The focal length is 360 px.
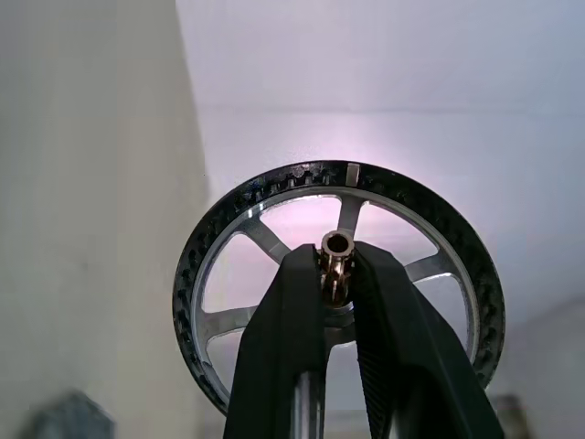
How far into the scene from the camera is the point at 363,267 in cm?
8.0

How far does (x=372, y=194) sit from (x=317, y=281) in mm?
42

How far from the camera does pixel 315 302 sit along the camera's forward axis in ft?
0.221

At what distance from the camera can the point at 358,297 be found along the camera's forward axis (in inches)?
3.28

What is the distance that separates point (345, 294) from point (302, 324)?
0.106 ft

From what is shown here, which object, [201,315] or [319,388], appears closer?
[319,388]

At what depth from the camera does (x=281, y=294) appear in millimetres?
70

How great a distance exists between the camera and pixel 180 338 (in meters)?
0.110

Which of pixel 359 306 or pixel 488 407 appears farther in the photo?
pixel 359 306

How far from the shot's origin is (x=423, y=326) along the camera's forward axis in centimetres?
6.4

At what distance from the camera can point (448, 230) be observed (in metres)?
0.103

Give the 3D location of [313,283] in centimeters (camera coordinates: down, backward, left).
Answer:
(1.2, -7.2, -0.4)

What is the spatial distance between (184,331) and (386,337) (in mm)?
70

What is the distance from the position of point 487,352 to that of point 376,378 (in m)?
0.052

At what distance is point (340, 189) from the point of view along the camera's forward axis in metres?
0.106

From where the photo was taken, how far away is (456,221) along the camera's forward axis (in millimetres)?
102

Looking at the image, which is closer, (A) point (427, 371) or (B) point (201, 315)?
(A) point (427, 371)

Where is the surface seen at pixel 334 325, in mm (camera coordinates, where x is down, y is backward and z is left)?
(27, -95, -11)

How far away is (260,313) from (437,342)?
33 mm

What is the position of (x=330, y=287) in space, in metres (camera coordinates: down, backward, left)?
(0.017, -0.092, -0.009)
